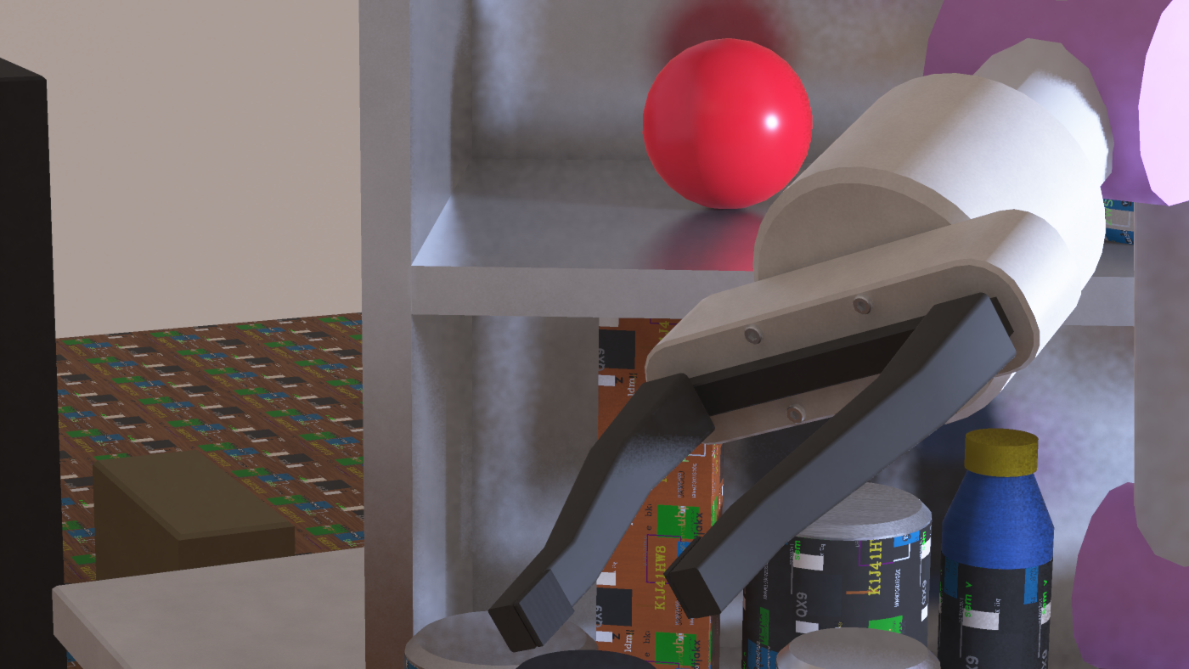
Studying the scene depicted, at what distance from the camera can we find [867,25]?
1.154 m

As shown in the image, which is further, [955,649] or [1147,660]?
[955,649]

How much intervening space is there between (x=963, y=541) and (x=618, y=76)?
253 millimetres

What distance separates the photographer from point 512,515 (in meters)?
1.207

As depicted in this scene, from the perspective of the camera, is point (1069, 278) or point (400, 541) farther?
point (400, 541)

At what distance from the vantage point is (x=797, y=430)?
1.193m

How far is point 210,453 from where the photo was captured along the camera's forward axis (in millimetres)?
4589

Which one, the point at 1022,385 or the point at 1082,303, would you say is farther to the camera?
the point at 1022,385

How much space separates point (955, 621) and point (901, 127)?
475 mm

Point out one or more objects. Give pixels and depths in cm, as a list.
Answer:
- ball [727, 123]: 100.7 cm

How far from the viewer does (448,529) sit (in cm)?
108.8

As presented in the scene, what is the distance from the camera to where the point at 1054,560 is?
1202 mm

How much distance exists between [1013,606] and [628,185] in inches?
9.29

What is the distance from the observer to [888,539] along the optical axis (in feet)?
3.354

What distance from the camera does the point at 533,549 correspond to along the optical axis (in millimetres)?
1210

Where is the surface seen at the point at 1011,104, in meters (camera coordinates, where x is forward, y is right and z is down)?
(0.679, 0.107, -0.059)

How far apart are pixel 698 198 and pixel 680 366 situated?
0.363 m

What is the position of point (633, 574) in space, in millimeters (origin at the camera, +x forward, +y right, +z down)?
(1043, 16, 94)
